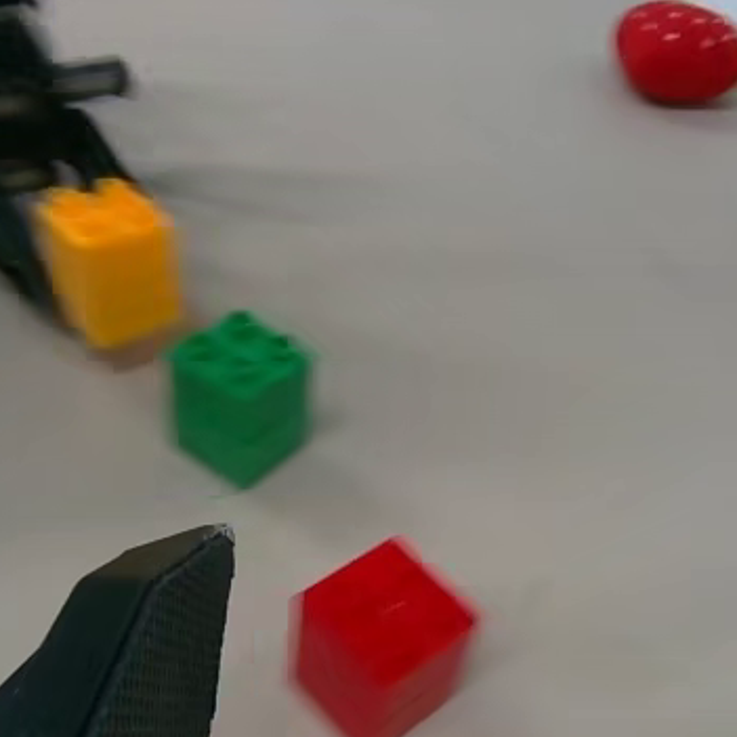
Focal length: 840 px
Report the point-to-point distance between the red cube near (383, 630) and the yellow-orange cube near (108, 240).
[A] 15.4 cm
[B] 2.8 cm
[C] 8.7 cm
[D] 4.9 cm

A

Quick check: width of the yellow-orange cube near (108, 240)?
[A] 7.1 cm
[B] 4.1 cm

B

The yellow-orange cube near (108, 240) or the red cube near (383, 630), farther from camera?
[A] the yellow-orange cube
[B] the red cube

A

